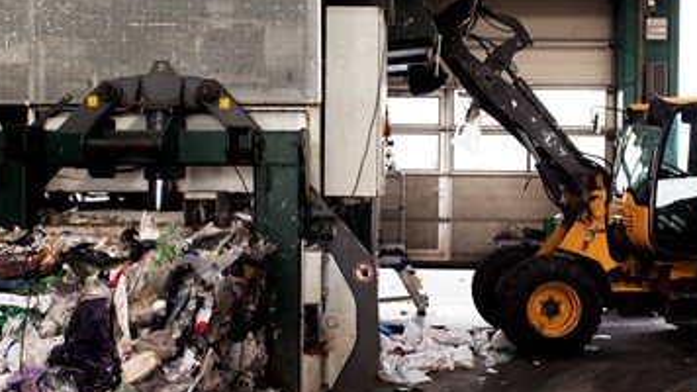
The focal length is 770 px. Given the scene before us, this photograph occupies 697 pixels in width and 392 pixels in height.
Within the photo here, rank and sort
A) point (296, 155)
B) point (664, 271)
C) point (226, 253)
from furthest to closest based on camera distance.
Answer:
point (664, 271) → point (296, 155) → point (226, 253)

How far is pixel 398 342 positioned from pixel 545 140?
248 cm

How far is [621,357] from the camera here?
7.07m

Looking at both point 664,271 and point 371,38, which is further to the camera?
point 664,271

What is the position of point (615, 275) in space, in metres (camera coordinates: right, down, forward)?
(2.67, 0.79, 7.58)

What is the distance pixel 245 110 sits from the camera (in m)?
4.17

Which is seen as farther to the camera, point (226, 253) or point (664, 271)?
point (664, 271)

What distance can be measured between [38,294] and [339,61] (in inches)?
88.7

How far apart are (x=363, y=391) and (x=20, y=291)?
2190 millimetres

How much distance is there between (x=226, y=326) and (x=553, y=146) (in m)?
5.39

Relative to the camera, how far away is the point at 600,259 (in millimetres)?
7489

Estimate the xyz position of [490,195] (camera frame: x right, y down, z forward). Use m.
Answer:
(2.33, -0.02, 12.51)

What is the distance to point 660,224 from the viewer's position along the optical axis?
7085mm

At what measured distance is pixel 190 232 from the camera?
3607 millimetres

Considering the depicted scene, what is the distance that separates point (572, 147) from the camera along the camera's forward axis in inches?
303

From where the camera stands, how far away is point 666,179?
23.3 feet

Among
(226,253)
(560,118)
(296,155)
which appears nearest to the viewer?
(226,253)

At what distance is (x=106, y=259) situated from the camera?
3012 mm

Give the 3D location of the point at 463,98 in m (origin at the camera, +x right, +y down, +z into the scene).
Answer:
(1.88, -1.58, 12.53)

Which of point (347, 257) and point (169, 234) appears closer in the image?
point (169, 234)

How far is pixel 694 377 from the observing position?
6402 millimetres

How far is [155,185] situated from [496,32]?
9.05m

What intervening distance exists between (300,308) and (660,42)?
9.09 metres
